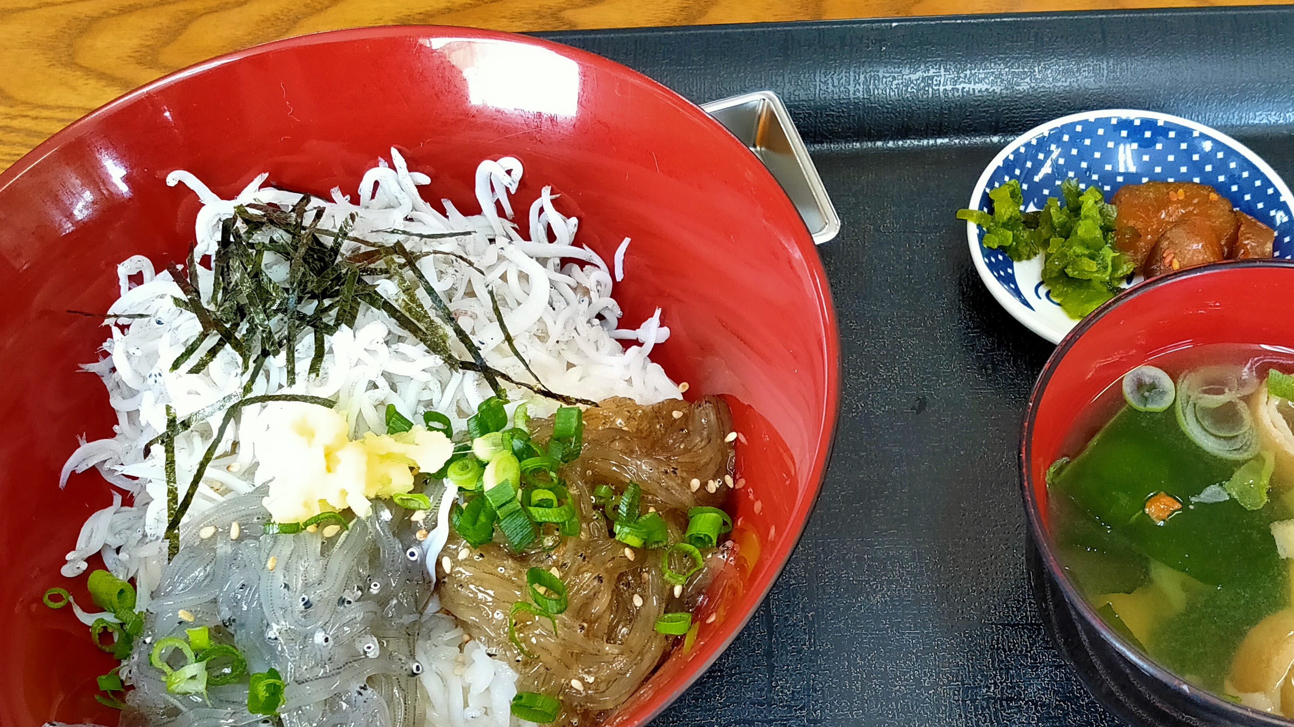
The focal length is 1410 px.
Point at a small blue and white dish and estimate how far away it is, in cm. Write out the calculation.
Location: (1117, 166)
Endpoints: (964, 225), (1270, 166)
Apparent size = sqrt((1270 - 964)^2 + (225 - 166)^2) = 312 px
Actual size ≈ 8.1 cm
Depth = focal length * actual size / apparent size = 1410 * 8.1 / 312 = 36.6 cm
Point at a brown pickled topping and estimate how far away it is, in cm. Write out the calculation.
Location: (602, 561)
Endpoints: (521, 689), (708, 397)
Apparent size = sqrt((708 - 521)^2 + (689 - 397)^2) = 347 px
Actual size ≈ 7.0 cm
Depth = focal length * actual size / apparent size = 1410 * 7.0 / 347 = 28.4 cm
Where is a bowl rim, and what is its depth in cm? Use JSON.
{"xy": [1261, 714], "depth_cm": 24.8}
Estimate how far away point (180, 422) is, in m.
0.305
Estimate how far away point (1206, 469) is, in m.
0.303
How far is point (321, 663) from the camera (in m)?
0.278
